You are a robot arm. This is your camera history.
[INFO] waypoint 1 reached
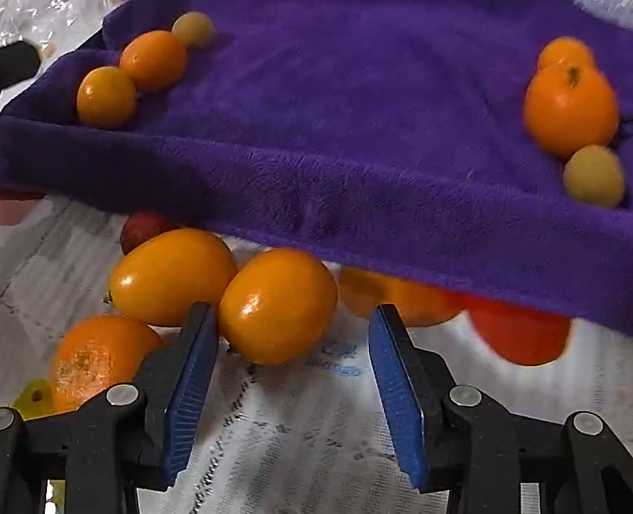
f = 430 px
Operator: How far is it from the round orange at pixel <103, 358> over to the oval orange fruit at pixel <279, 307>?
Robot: 5.1cm
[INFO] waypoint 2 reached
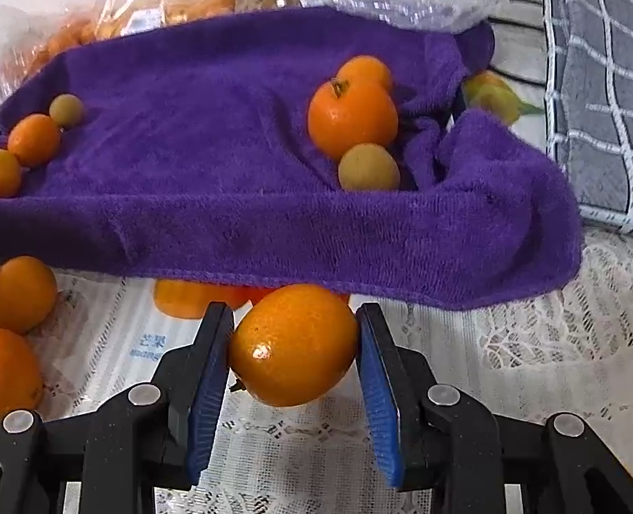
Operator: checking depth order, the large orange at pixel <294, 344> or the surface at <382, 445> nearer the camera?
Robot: the surface at <382, 445>
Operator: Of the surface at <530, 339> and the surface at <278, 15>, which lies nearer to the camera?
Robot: the surface at <530, 339>
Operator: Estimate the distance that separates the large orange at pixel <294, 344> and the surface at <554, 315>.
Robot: 9.8cm
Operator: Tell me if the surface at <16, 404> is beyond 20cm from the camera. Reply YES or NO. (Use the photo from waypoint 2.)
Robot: NO
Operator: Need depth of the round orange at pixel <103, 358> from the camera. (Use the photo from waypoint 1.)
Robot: 10.3cm
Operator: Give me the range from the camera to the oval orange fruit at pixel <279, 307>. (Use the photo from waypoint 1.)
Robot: 11.4cm
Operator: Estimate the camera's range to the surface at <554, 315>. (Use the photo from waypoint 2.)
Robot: 13.8cm
